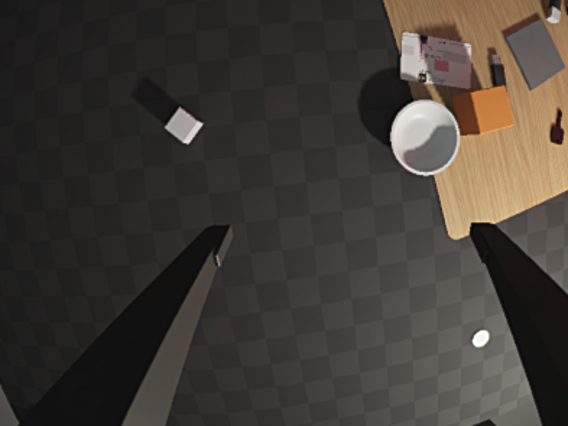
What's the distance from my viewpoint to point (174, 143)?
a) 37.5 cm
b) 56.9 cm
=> a) 37.5 cm
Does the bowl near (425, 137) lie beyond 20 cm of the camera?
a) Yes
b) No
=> a) Yes
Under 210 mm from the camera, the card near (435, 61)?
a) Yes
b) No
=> b) No
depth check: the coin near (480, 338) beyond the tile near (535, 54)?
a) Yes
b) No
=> a) Yes
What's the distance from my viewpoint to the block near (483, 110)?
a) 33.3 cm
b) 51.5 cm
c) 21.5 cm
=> a) 33.3 cm
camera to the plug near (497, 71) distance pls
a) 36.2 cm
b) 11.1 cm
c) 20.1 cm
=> a) 36.2 cm
